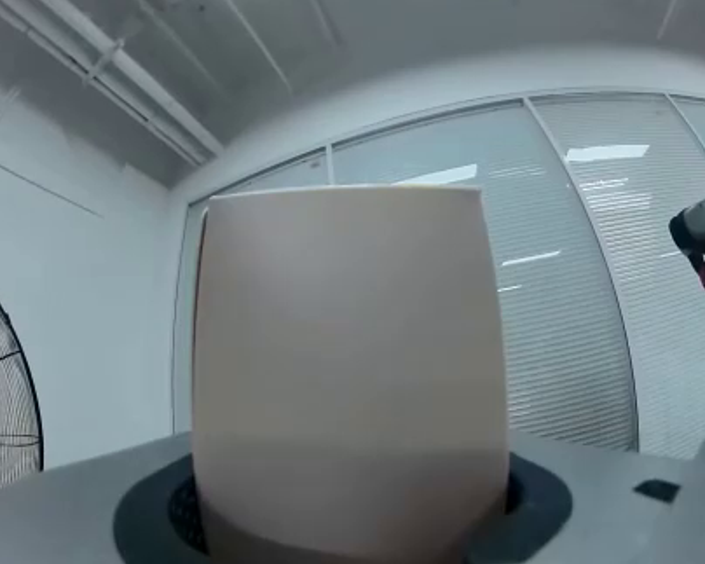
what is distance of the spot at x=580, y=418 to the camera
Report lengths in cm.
Maybe 73 centimeters.
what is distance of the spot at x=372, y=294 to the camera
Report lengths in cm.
Maybe 7 centimeters.
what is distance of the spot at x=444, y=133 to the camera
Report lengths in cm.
Maybe 127 centimeters.
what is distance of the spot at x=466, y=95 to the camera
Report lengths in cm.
Maybe 130 centimeters.
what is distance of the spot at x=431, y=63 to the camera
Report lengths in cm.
Maybe 147 centimeters.
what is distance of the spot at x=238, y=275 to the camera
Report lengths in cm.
Maybe 7 centimeters.
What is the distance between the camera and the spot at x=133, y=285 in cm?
Close to 142 centimeters.
